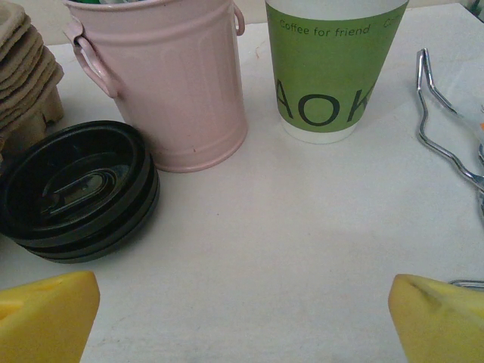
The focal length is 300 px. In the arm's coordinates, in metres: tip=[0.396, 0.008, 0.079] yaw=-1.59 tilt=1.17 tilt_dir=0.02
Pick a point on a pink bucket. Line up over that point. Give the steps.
Pink bucket: pixel (162, 57)
Going straight down, the gripper lands at: (255, 338)
Offset right in the image ~ -0.041 m
Offset up in the image ~ 0.111 m
Image right, in the arm's axes = (cos(yaw), sin(yaw)) = (cos(-1.59), sin(-1.59)) = (-0.019, -1.000)
Image up, in the arm's axes = (-sin(yaw), cos(yaw)) = (1.000, -0.019)
Move = offset right * image right + offset up * image up = -0.041 * (-0.019, -1.000) + 0.111 * (1.000, -0.019) = (0.112, 0.039) m
Goal = tip + move = (0.396, 0.008) + (0.112, 0.039) = (0.508, 0.047) m
Length of the move = sqrt(0.112**2 + 0.039**2) = 0.119 m
Already lined up (within 0.02 m)? 0.119 >= 0.02, so no
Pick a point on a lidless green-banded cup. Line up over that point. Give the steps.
Lidless green-banded cup: pixel (330, 45)
Going straight down, the gripper lands at: (255, 338)
Offset right in the image ~ 0.047 m
Offset up in the image ~ 0.124 m
Image right, in the arm's axes = (cos(yaw), sin(yaw)) = (cos(-1.59), sin(-1.59)) = (-0.019, -1.000)
Image up, in the arm's axes = (-sin(yaw), cos(yaw)) = (1.000, -0.019)
Move = offset right * image right + offset up * image up = 0.047 * (-0.019, -1.000) + 0.124 * (1.000, -0.019) = (0.123, -0.049) m
Goal = tip + move = (0.396, 0.008) + (0.123, -0.049) = (0.519, -0.041) m
Length of the move = sqrt(0.123**2 + (-0.049)**2) = 0.132 m
Already lined up (within 0.02 m)? 0.132 >= 0.02, so no
